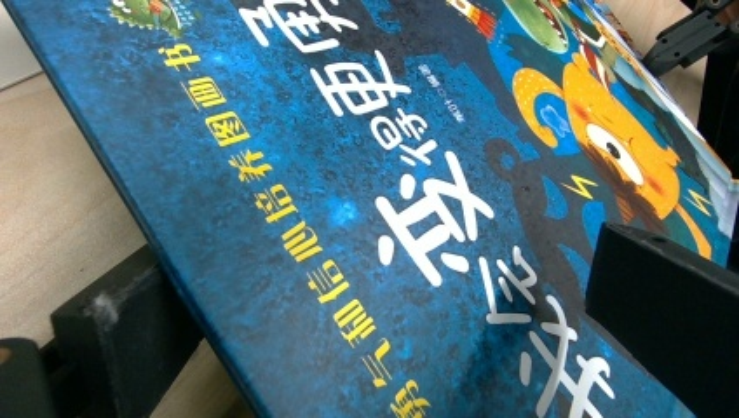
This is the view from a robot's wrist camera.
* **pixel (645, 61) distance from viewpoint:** 23.7 centimeters.
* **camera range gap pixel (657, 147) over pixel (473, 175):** 8.9 centimeters.
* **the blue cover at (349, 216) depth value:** 8.0 centimeters.
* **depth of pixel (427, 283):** 8.1 centimeters.
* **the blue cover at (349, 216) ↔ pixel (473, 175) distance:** 4.2 centimeters.
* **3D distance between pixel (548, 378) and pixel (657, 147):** 16.7 centimeters.
